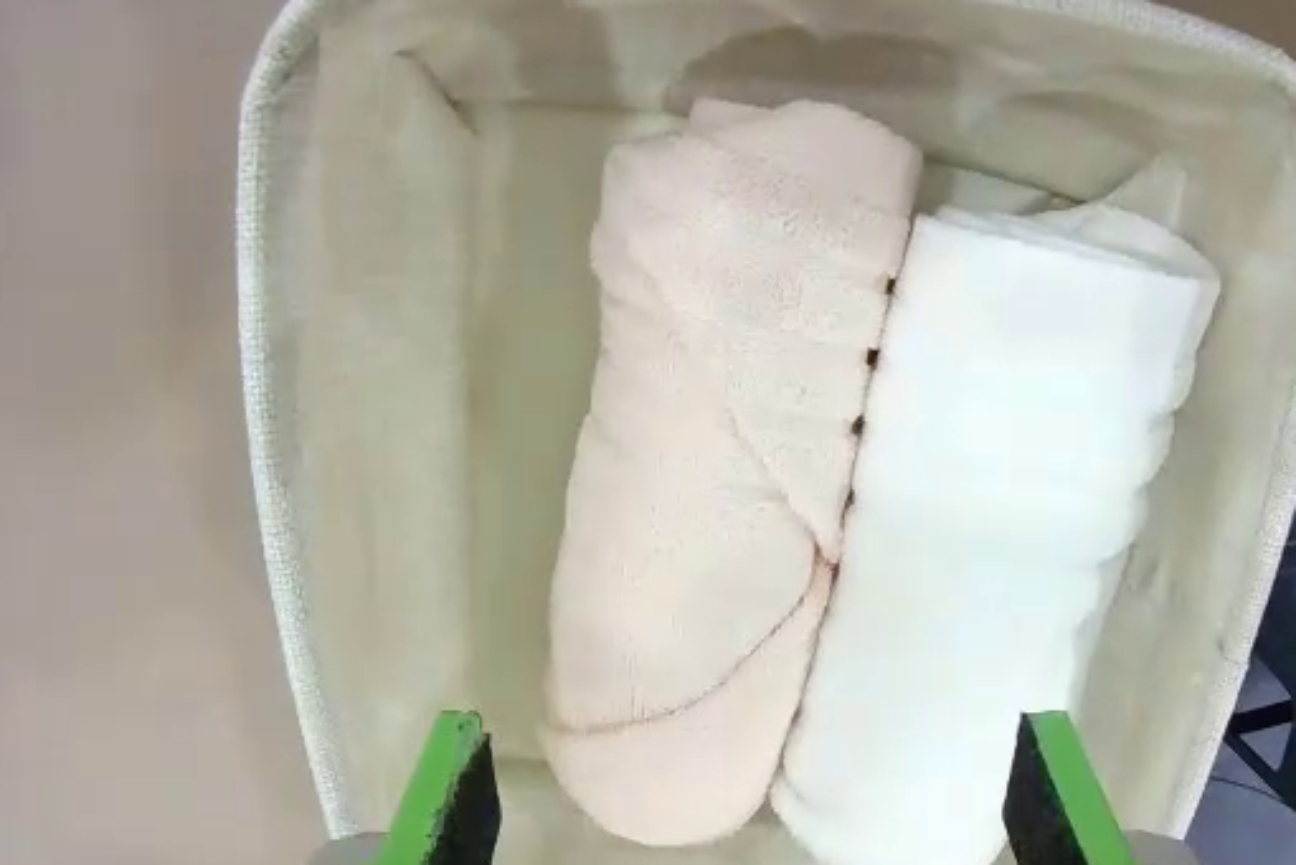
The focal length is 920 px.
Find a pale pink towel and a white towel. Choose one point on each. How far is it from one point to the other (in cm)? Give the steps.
Pale pink towel: pixel (719, 447), depth ≈ 21.5 cm
White towel: pixel (1008, 523), depth ≈ 22.0 cm
Offset in the image plane ≈ 7.3 cm
Depth offset = 22.0 − 21.5 = 0.5 cm
Distance = √(offset in the image plane² + depth offset²) = √(7.3² + 0.5²) = 7.3 cm
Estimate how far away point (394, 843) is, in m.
0.10
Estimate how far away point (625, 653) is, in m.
0.24
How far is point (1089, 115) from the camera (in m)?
0.21
